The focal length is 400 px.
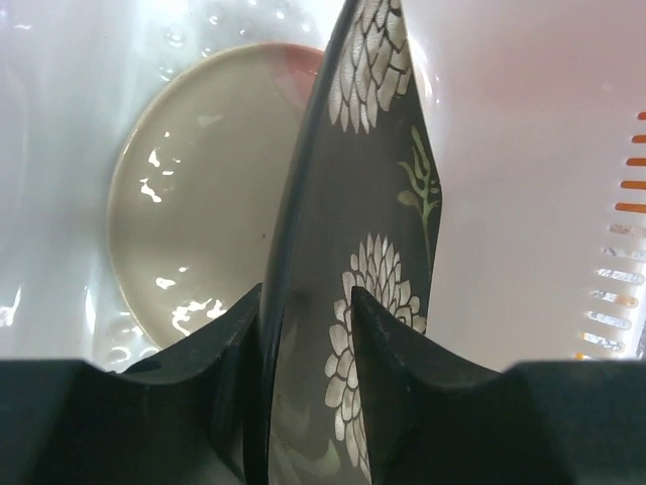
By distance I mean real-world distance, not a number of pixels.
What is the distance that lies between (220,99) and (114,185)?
2.84 inches

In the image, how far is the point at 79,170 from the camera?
0.188 m

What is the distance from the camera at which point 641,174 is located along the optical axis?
0.198m

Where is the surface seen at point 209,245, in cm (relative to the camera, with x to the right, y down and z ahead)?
(-6.0, -0.1, 22.5)

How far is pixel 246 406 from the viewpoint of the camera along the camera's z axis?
9.8cm

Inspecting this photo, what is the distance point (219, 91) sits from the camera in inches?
8.46

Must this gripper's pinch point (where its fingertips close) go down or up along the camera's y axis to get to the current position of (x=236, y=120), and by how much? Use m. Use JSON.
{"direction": "up", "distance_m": 0.088}

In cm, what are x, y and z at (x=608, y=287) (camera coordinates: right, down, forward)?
(15.3, 2.2, 20.4)

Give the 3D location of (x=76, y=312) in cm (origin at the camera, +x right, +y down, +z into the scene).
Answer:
(-12.0, 3.3, 19.7)

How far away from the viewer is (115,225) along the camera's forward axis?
0.650 feet

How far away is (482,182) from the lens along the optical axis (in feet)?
0.874

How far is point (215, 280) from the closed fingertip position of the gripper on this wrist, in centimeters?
9.8

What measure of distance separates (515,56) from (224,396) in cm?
25.9

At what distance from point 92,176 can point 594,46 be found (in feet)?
0.869

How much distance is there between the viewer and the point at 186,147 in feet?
0.690

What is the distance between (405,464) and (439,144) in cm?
26.2

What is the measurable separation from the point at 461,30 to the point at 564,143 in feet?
0.323

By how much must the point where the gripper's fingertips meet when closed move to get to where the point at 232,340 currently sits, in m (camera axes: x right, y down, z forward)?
(-0.017, 0.003, -0.059)

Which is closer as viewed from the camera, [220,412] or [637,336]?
[220,412]

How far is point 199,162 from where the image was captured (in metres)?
0.215

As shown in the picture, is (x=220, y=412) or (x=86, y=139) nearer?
(x=220, y=412)

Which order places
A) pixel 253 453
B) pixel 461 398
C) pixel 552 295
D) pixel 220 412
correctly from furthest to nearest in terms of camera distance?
1. pixel 552 295
2. pixel 253 453
3. pixel 220 412
4. pixel 461 398

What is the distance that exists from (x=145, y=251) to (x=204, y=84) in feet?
0.308

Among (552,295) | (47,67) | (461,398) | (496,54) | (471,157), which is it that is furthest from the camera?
(471,157)

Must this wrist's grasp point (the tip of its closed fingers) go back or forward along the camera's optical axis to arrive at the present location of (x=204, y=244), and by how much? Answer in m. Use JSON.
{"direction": "forward", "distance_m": 0.074}

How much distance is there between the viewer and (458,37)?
260mm

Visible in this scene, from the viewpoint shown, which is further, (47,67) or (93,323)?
(93,323)
